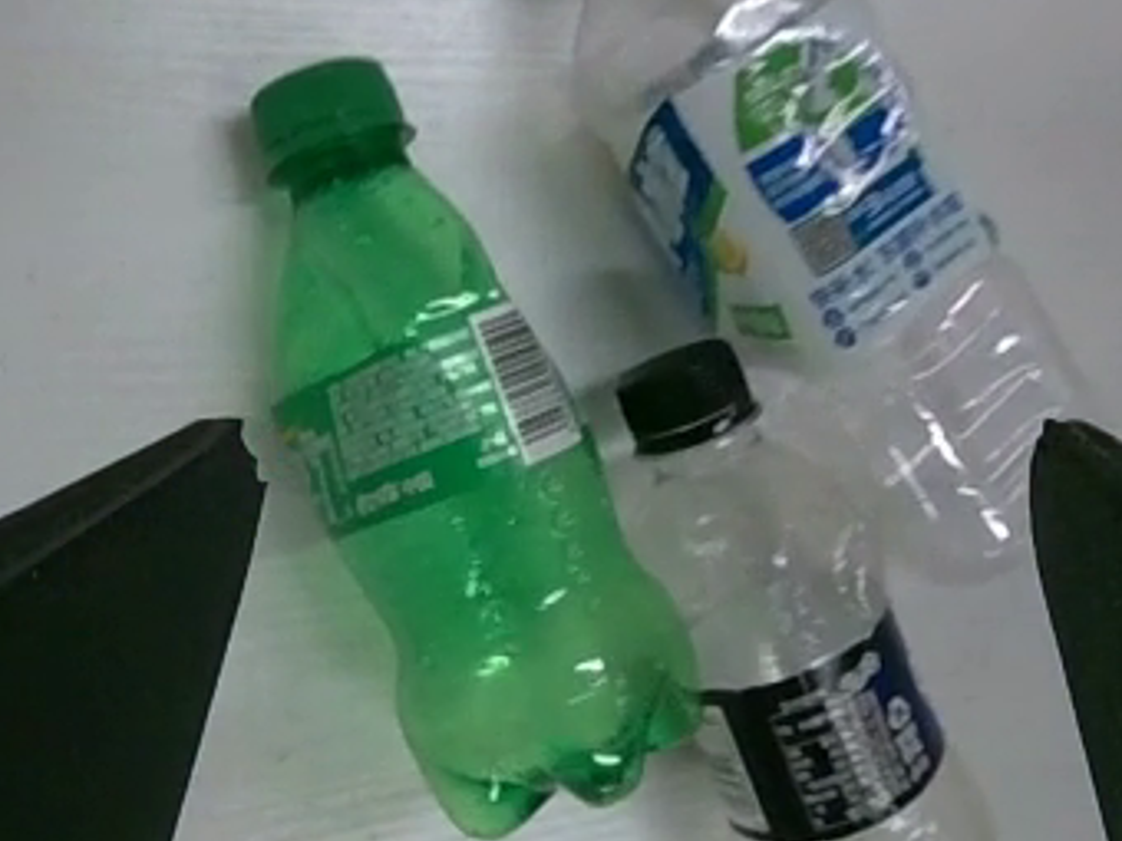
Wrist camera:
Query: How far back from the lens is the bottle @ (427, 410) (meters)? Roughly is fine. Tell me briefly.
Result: Roughly 0.24 m from the viewpoint.
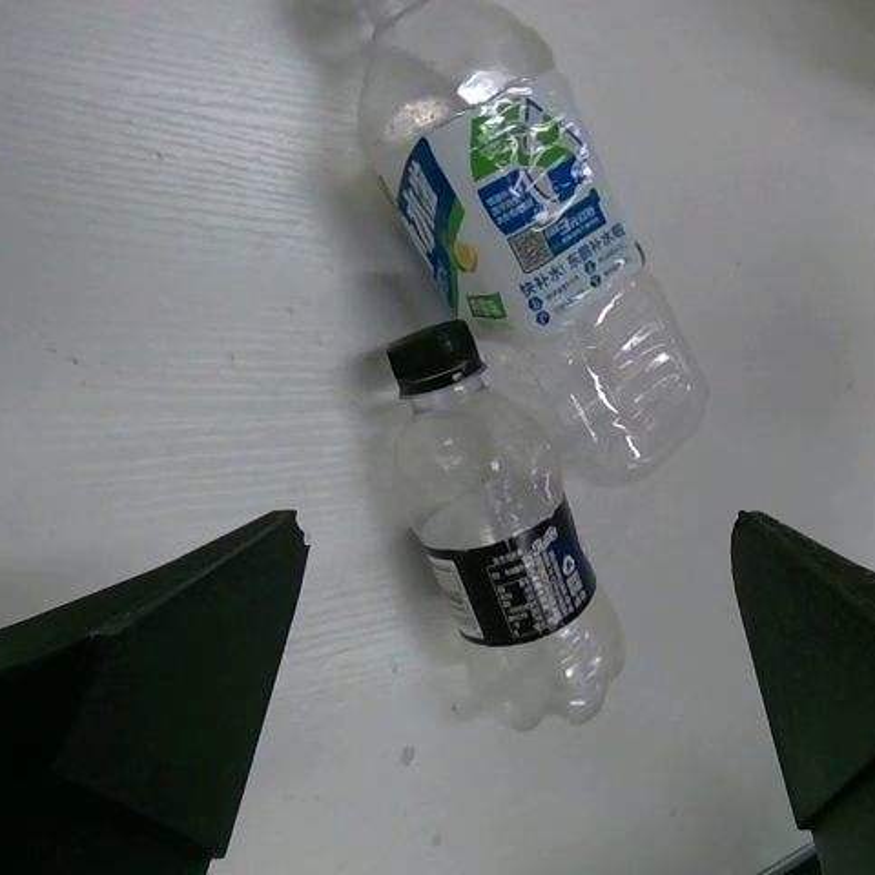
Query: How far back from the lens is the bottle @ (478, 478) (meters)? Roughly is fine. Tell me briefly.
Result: Roughly 0.24 m from the viewpoint.
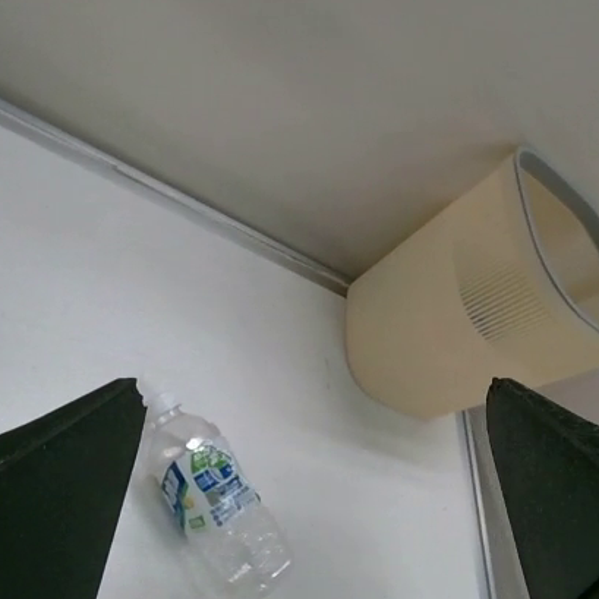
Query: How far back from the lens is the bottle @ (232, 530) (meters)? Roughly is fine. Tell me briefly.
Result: Roughly 0.48 m from the viewpoint.
